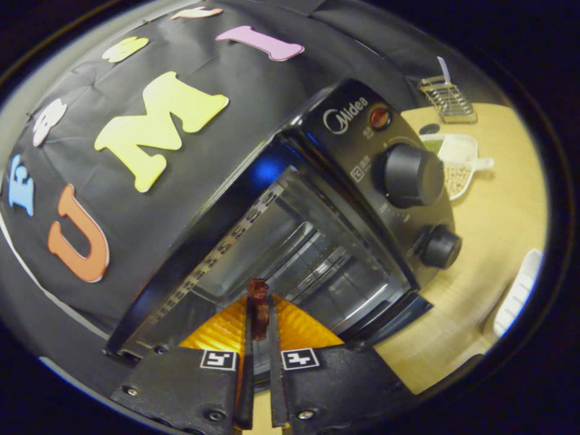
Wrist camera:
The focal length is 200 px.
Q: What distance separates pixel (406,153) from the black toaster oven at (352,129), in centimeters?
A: 3 cm
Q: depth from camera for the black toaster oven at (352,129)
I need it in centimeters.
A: 7 cm
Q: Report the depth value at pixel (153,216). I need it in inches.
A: 16 in
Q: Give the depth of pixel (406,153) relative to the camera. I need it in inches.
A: 3 in
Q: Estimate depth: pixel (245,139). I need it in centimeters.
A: 43 cm
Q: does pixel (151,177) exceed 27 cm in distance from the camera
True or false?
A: True
